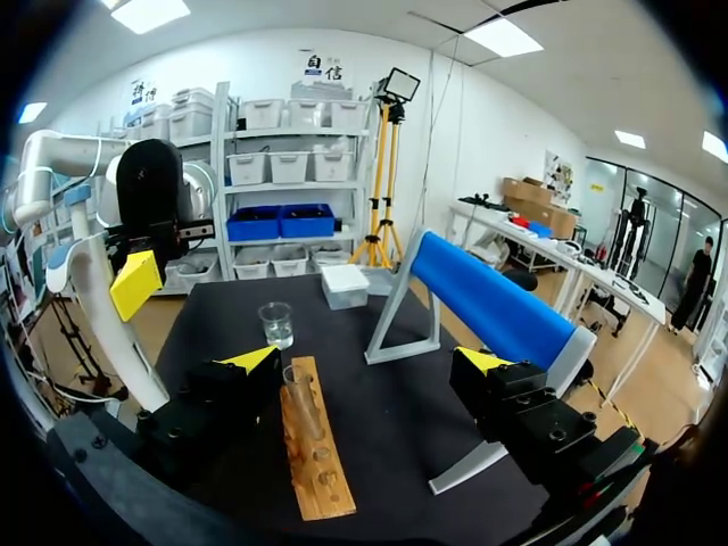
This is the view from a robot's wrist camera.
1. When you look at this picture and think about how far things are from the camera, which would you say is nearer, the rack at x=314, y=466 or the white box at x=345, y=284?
The rack.
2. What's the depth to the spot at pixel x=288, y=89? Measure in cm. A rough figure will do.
About 171 cm.
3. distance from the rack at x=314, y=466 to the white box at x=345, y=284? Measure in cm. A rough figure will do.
About 45 cm.
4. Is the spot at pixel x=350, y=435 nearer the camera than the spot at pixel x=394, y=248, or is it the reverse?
The spot at pixel x=350, y=435.
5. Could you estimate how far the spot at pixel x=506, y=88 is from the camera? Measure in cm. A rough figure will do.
About 228 cm.
